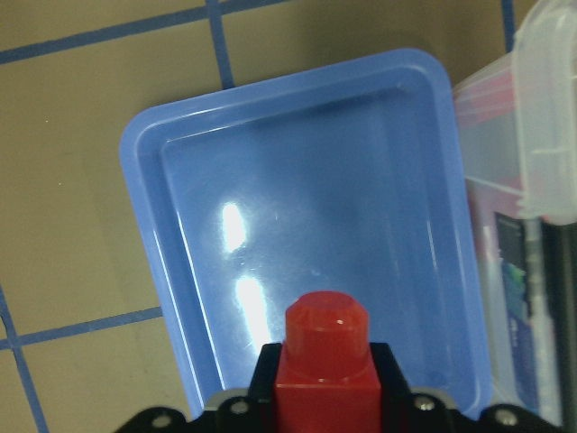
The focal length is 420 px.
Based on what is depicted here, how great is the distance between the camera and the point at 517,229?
0.221 m

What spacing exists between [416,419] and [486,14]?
355mm

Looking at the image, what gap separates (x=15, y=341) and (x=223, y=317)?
0.624 ft

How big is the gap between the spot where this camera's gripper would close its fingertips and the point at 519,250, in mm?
132

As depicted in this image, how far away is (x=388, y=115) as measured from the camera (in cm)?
35.8

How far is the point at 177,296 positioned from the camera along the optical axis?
353 mm

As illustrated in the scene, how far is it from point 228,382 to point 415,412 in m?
0.315

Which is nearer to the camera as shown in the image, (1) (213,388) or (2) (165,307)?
(2) (165,307)

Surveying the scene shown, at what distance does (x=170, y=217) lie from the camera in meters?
0.359

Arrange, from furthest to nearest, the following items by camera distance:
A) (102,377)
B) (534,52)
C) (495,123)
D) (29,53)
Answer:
1. (102,377)
2. (29,53)
3. (495,123)
4. (534,52)

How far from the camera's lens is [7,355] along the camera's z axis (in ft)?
1.249

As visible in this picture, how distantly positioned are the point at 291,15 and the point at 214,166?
140 millimetres

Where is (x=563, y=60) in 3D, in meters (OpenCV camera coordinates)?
(0.131, -0.075, 0.199)

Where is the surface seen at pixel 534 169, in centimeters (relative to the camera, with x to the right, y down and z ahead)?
(12.0, -2.4, 20.6)

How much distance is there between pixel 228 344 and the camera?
1.265 ft

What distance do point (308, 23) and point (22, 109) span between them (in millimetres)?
249

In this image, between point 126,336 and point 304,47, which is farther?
point 126,336

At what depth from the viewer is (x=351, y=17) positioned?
346 millimetres

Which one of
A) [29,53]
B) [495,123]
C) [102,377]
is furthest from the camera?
[102,377]

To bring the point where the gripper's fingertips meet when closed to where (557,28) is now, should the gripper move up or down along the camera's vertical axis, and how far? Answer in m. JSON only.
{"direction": "up", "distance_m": 0.149}

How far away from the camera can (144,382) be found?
1.277ft

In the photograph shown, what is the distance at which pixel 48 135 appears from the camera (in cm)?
35.1

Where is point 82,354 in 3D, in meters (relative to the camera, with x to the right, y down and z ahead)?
(-0.191, 0.125, 0.383)

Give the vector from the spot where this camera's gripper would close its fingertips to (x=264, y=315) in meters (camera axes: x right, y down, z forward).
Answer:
(-0.036, 0.031, 0.223)

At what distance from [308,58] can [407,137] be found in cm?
10.8

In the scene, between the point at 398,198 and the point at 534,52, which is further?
the point at 398,198

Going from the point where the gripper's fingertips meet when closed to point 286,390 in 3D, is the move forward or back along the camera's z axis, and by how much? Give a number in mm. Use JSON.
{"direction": "back", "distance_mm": 38}
